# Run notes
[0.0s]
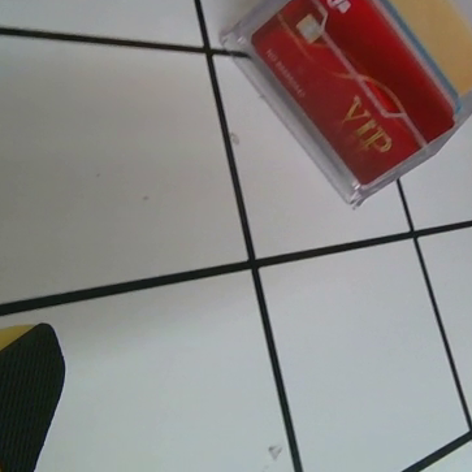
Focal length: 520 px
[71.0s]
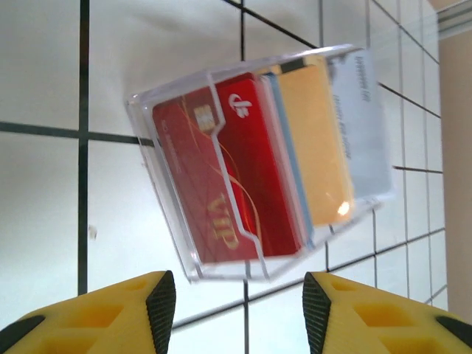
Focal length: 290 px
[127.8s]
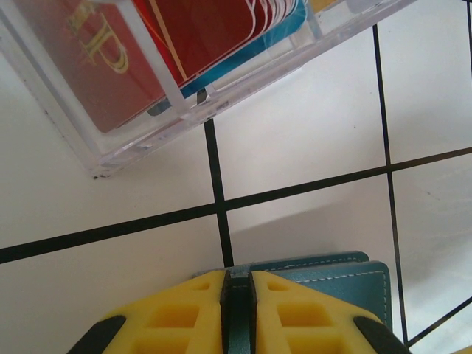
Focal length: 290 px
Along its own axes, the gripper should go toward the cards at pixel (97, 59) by 3 centimetres to the left and 7 centimetres up.
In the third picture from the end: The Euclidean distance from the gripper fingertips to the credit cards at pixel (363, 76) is 16 centimetres.
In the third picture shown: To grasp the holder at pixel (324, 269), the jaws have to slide right.
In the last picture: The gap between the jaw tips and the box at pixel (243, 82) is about 7 centimetres.
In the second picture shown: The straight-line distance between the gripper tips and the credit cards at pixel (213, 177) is 6 centimetres.
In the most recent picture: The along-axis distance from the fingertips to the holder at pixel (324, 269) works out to 1 centimetre.
